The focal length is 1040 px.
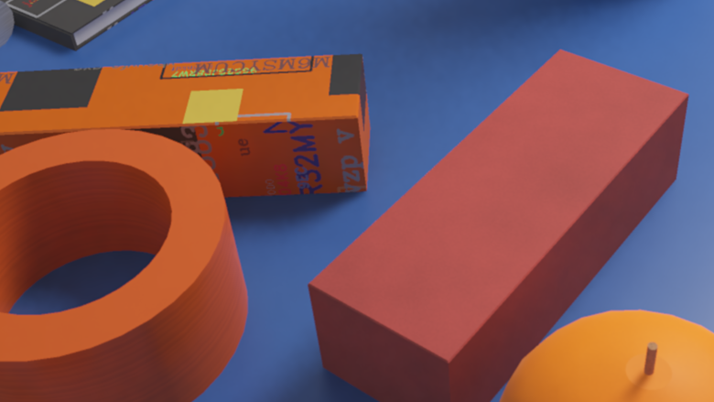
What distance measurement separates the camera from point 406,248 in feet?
1.131

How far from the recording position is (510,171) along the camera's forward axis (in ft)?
1.207

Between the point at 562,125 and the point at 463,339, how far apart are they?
10.8cm

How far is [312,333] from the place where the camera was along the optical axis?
379mm

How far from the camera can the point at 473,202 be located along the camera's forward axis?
1.175 feet

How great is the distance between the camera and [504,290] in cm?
32.7

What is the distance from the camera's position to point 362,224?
41.9cm

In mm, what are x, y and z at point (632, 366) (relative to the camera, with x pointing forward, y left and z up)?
(264, -71, -42)

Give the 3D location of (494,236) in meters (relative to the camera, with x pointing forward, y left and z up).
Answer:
(0.345, -0.046, -0.012)

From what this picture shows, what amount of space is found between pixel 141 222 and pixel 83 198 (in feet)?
0.077

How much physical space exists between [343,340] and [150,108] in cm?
13.9

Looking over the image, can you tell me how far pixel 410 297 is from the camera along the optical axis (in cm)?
32.9

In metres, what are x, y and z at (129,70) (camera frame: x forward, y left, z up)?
(0.444, 0.097, 0.056)

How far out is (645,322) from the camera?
0.279 metres

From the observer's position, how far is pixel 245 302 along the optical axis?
1.272 ft

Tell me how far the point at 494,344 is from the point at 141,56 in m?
0.273

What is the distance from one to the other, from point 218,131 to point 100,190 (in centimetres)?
5.1

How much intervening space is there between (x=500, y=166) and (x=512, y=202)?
2.0 cm
